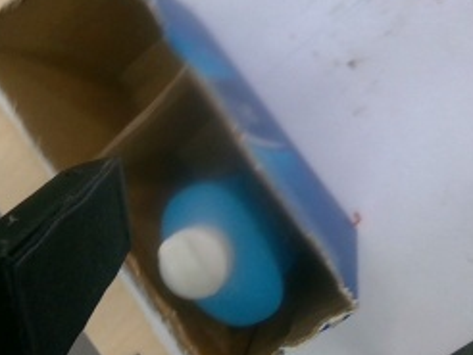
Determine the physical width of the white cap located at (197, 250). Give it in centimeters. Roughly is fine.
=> roughly 3 cm
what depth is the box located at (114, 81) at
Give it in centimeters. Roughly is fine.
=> Looks like 39 cm.
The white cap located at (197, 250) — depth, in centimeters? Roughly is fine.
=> It's 18 cm away.
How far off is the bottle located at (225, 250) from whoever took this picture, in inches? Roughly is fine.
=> 8 in or so.
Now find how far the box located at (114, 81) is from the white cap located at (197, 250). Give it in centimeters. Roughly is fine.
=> 25 cm or so.
